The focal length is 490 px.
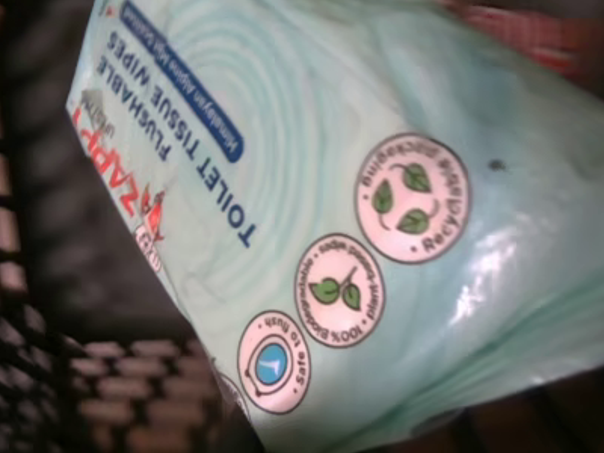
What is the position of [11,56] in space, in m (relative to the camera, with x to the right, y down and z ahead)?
(-0.168, -0.098, 0.276)

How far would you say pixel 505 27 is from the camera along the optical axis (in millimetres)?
272

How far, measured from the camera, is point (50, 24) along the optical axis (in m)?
0.281

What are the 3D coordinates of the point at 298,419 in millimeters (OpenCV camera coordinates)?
(-1, 32, 80)

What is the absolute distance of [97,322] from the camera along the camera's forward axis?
306 millimetres

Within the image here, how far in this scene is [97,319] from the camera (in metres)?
0.305

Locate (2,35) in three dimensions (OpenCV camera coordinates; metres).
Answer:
(-0.168, -0.107, 0.268)

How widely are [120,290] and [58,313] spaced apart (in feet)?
0.127

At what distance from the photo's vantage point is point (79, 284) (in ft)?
0.992

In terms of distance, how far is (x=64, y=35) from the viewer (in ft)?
0.937

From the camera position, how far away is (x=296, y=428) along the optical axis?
7.9 cm

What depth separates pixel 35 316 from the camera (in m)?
0.278

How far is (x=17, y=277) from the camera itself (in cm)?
27.2
